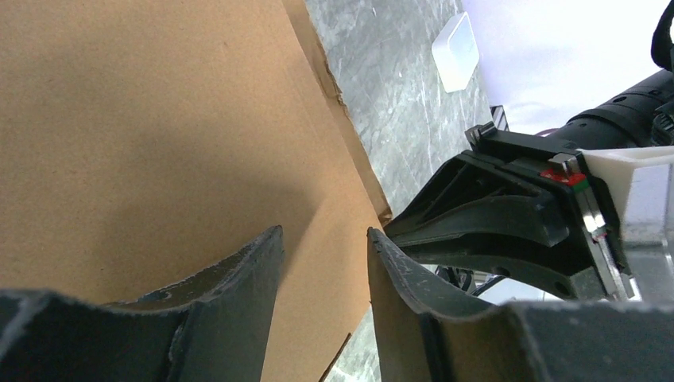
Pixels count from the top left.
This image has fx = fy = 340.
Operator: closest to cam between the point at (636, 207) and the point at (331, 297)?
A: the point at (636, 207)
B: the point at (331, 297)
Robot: A
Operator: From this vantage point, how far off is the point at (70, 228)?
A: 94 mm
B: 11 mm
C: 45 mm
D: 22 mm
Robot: A
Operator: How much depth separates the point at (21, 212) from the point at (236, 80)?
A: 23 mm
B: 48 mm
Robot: B
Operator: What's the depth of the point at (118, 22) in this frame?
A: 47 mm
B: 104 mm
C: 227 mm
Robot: B
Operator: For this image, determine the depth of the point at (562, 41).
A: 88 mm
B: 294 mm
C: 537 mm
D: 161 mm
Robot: C
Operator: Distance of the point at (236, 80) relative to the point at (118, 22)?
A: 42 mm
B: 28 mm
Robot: A
